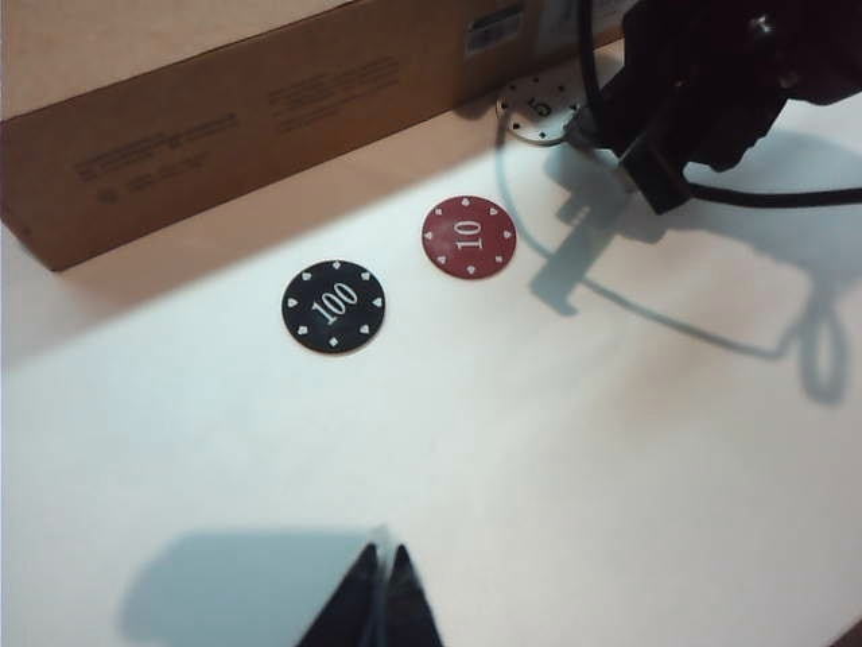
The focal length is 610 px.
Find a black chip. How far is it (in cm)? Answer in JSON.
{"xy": [333, 303], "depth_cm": 23.0}
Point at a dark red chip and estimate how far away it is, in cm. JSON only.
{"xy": [468, 232], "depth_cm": 24.8}
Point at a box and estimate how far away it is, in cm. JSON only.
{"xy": [105, 165], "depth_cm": 20.4}
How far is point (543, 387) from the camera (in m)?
0.223
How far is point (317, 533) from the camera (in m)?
0.197
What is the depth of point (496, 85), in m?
0.281
